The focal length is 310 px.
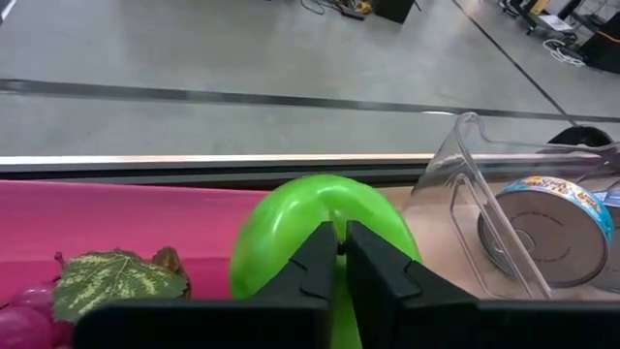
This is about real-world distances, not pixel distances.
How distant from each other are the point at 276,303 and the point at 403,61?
2.599 meters

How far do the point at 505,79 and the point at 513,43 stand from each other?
981 millimetres

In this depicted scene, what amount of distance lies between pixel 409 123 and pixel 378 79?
428 mm

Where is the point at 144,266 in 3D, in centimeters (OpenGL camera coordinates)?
(-8.2, -4.3, -15.2)

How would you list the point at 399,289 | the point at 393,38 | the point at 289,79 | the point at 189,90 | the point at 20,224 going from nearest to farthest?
1. the point at 399,289
2. the point at 20,224
3. the point at 189,90
4. the point at 289,79
5. the point at 393,38

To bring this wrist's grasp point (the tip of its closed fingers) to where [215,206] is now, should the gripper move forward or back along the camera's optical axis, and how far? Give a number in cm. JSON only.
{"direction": "forward", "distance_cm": 7.3}

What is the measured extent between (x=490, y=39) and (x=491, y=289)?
12.286 feet

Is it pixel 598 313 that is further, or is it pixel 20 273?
pixel 20 273

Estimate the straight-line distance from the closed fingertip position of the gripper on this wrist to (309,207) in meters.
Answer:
0.016

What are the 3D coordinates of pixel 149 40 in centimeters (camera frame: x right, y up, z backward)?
(-88.5, 74.6, -168.9)

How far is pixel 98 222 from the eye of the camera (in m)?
0.173

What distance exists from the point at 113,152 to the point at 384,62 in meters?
1.837

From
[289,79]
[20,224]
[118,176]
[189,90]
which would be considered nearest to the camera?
[20,224]

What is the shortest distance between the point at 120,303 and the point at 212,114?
1541 mm

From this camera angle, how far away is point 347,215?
0.117 metres

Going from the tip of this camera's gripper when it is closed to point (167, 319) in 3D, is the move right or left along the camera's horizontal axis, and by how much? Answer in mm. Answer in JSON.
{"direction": "left", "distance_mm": 27}

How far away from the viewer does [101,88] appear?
4.535ft

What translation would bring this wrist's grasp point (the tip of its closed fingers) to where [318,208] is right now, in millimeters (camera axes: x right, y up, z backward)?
(-8, 7, -8)

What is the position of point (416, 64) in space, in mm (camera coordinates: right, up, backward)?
(795, 870, -2403)

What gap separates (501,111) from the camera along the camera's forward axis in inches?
91.59

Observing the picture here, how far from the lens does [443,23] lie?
10.120ft

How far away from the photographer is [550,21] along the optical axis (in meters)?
3.732

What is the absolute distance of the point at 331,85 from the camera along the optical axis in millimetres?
1910

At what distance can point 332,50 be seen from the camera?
2.170 m

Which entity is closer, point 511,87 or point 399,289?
point 399,289

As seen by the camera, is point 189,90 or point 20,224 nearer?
point 20,224

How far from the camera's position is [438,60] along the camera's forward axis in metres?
2.560
